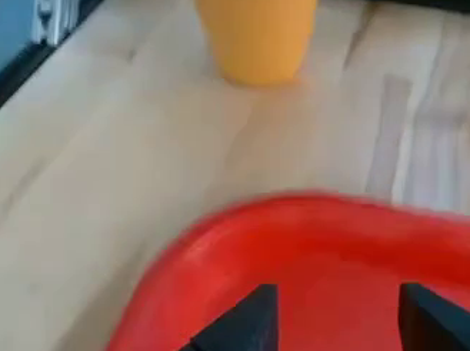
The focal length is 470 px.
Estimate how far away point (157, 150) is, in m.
0.247
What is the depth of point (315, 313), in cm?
19.1
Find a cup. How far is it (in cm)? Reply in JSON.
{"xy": [252, 17], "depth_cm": 23.8}
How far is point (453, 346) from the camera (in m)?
0.077
